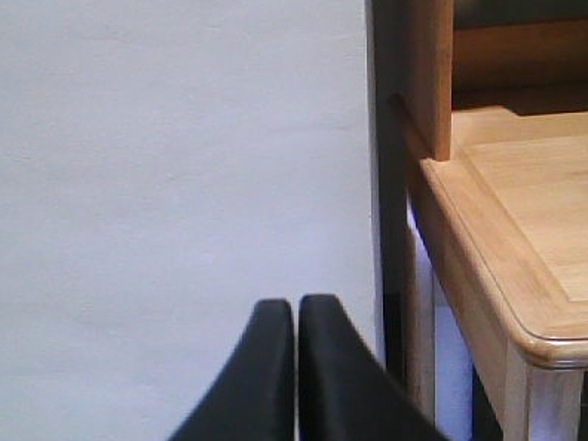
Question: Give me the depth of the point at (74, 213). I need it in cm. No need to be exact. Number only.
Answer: 78

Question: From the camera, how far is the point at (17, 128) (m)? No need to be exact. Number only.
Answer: 0.74

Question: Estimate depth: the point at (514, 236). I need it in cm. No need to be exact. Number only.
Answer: 59

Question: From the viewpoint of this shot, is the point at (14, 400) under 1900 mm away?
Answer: Yes

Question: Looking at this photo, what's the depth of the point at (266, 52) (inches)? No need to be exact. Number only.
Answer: 28

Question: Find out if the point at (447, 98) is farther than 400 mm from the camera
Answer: Yes

